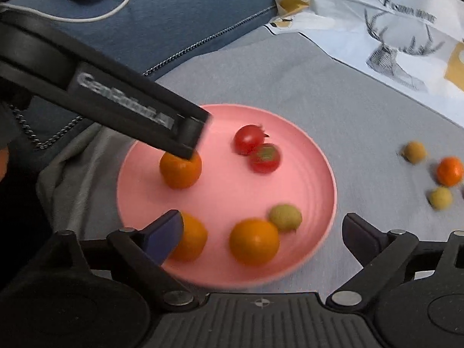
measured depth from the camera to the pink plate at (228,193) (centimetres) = 26.7
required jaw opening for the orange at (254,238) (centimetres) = 3.9
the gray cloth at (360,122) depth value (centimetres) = 37.5
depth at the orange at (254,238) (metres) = 0.209
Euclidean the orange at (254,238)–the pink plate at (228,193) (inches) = 2.7
